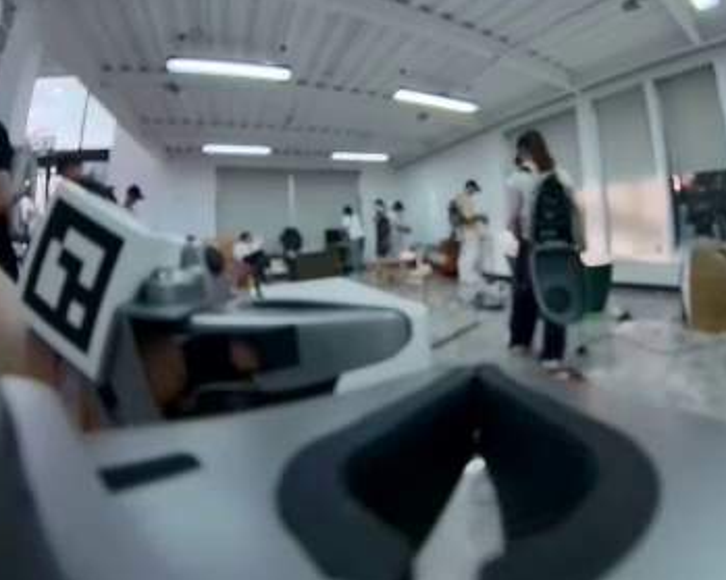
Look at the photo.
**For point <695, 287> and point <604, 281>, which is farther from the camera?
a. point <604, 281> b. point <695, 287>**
a

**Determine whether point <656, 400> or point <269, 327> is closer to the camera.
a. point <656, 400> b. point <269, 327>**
b

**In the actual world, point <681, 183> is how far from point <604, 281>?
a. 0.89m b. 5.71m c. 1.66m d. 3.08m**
c

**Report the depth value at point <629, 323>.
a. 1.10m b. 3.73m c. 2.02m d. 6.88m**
c

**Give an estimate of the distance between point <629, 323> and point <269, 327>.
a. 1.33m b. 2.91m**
b

